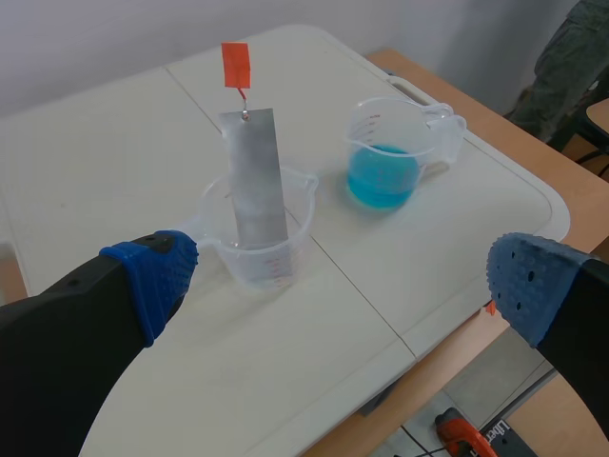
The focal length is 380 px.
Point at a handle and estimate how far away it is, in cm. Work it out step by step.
Position in the image: (234, 65)
Edges: (224, 71), (250, 69)
Span in the image = sqrt((250 - 224)**2 + (71 - 69)**2) = 26 px
Physical span ~ 2.1 cm
Depth = focal length * physical span / span in the image = 380 * 2.1 / 26 = 30.7 cm
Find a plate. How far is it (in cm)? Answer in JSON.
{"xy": [254, 176], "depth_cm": 31.9}
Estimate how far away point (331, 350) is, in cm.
31.5
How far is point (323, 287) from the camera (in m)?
0.350
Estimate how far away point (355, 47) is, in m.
0.992
